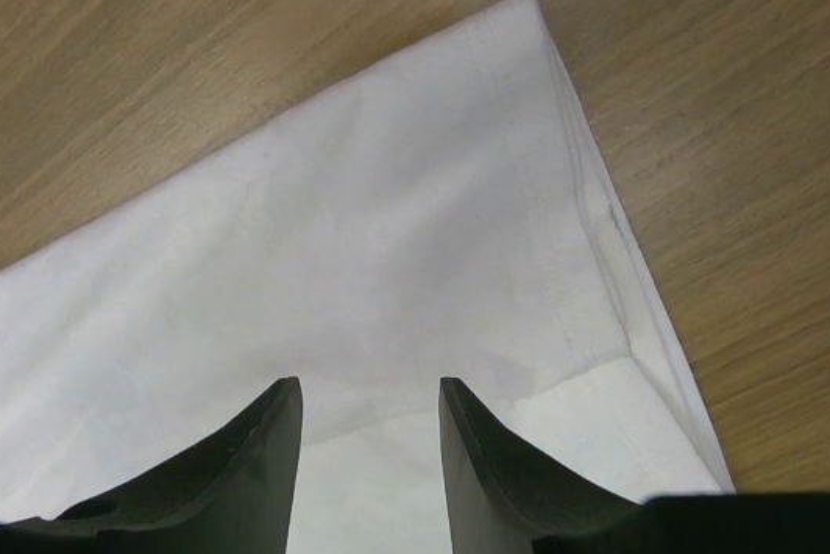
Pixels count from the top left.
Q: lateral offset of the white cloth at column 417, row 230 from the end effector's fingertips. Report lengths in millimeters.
Looks like 15 millimeters right.

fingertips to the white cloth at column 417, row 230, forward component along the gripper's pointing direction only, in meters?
Approx. 0.071 meters.

